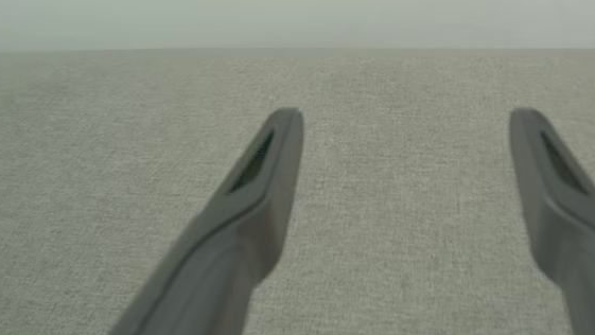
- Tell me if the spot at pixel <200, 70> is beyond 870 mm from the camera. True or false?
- False.
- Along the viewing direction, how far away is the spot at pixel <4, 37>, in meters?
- 0.861 m.
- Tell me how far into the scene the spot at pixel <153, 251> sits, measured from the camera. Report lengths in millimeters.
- 333 mm.
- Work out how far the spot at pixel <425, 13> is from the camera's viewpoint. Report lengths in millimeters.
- 650 mm.
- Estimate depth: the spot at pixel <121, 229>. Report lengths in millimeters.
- 352 mm.
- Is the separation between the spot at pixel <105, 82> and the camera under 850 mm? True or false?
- True.
